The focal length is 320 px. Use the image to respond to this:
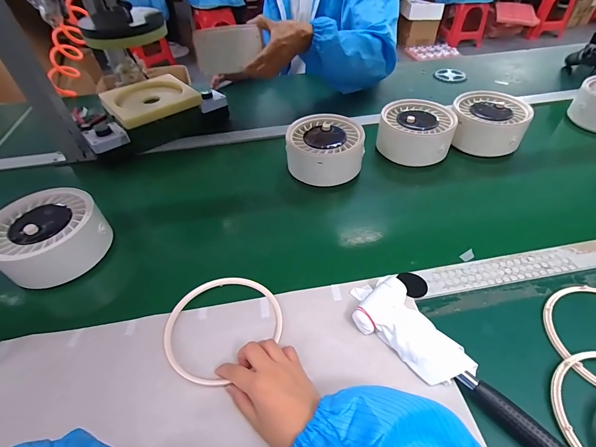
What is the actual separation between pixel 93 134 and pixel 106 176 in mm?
104

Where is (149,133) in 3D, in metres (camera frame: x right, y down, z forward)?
(-0.304, -0.184, 0.653)

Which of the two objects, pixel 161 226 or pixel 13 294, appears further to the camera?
pixel 161 226

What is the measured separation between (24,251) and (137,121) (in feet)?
1.073

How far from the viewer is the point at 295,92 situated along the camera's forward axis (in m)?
1.047

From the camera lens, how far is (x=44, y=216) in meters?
0.438

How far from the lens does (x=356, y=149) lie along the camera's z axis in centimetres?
56.3

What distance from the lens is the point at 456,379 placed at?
333 millimetres

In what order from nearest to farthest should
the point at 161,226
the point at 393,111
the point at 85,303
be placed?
the point at 85,303, the point at 161,226, the point at 393,111

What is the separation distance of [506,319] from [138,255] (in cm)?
53.4

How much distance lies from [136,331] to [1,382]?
0.463 ft

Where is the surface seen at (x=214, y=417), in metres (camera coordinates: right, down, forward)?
(-0.083, 0.194, 0.318)

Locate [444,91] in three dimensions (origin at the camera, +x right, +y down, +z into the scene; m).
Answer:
(0.400, -0.359, 0.871)

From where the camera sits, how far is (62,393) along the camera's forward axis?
0.358m

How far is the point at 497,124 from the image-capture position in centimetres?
60.1

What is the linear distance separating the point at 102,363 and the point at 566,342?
537 mm

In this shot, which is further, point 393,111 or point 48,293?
point 393,111

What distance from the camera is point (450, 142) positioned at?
60.8 centimetres

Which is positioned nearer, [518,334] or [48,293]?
[518,334]

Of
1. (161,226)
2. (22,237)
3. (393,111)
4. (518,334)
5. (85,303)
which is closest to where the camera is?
(518,334)

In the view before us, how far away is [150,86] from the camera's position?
28.84 inches

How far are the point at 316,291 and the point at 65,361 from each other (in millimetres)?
306

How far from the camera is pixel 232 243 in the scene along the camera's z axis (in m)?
0.629
